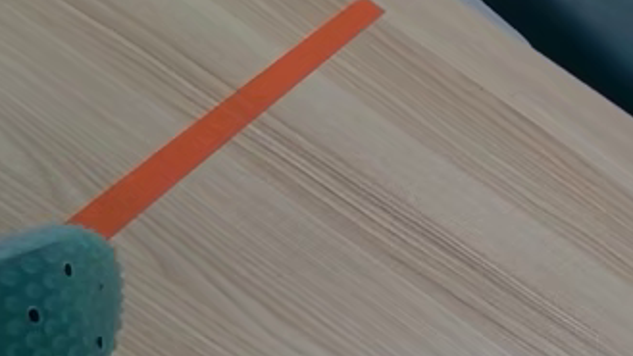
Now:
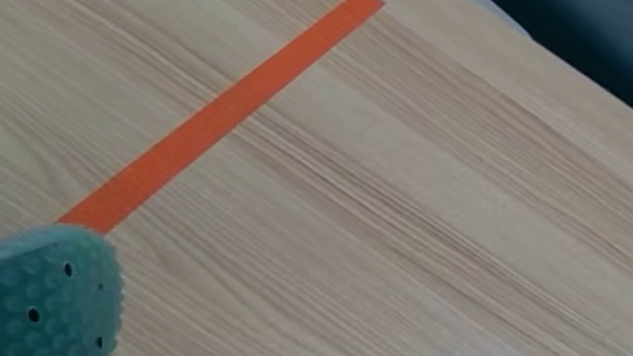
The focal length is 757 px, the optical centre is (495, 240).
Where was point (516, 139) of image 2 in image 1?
[515, 147]
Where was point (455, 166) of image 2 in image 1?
[454, 173]
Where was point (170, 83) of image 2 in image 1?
[170, 91]
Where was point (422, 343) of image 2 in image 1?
[421, 350]
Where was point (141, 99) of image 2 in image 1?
[142, 107]
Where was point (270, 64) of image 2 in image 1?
[270, 72]
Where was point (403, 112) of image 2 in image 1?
[402, 120]
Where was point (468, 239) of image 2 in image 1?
[467, 246]
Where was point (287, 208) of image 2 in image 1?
[287, 216]
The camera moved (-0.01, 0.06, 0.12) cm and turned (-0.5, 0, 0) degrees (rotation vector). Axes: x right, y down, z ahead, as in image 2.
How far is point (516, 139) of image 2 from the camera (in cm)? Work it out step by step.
In image 1: (515, 147)
Lens distortion: small
Without the rotation = (515, 147) rotated by (0.5, 0, 0) degrees = (515, 140)
Parallax in x = 515 − 516 = -1 px, too small to triangulate
Estimated depth ≈ 49.3 cm
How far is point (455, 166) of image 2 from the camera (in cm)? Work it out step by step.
In image 1: (454, 173)
Lens distortion: small
Without the rotation = (454, 173) rotated by (0.5, 0, 0) degrees = (454, 166)
Parallax in x = 454 − 455 = -1 px, too small to triangulate
Estimated depth ≈ 45.9 cm
